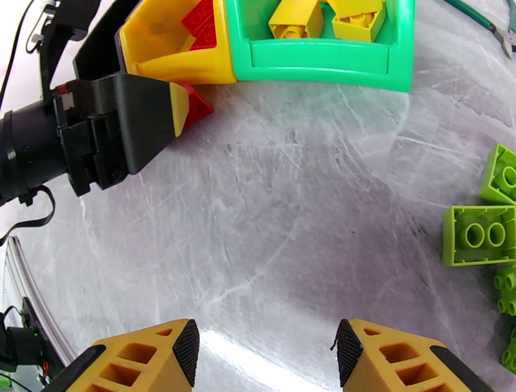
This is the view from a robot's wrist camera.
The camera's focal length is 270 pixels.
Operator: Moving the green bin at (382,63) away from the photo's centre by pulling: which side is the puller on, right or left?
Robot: right
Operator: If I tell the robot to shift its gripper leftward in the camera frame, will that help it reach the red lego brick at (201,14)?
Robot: yes
